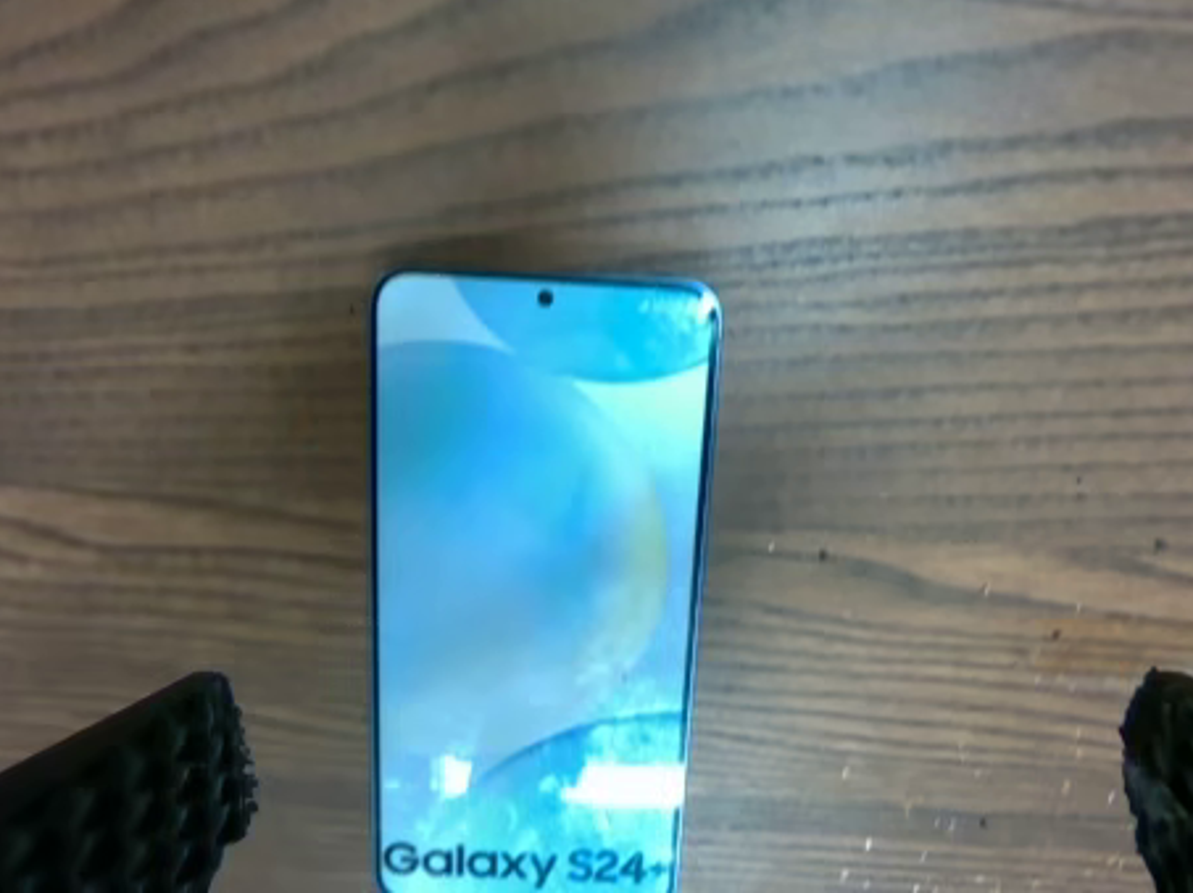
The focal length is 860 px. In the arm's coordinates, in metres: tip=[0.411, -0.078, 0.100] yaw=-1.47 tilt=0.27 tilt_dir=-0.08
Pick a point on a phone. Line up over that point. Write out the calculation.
Phone: at (543, 578)
Where the gripper would land: (631, 489)
Offset right in the image ≈ -0.020 m
Offset up in the image ≈ -0.021 m
Image right, in the arm's axes = (cos(yaw), sin(yaw)) = (cos(-1.47), sin(-1.47)) = (0.101, -0.995)
Image up, in the arm's axes = (-sin(yaw), cos(yaw)) = (0.995, 0.101)
Move = offset right × image right + offset up × image up = -0.020 × (0.101, -0.995) + (-0.021) × (0.995, 0.101) = (-0.023, 0.018) m
Goal = tip + move = (0.411, -0.078) + (-0.023, 0.018) = (0.388, -0.060) m
Distance to move = √((-0.023)² + 0.018²) = 0.029 m
Lined up to begin with (within 0.02 m)? 0.029 ≥ 0.02, so no
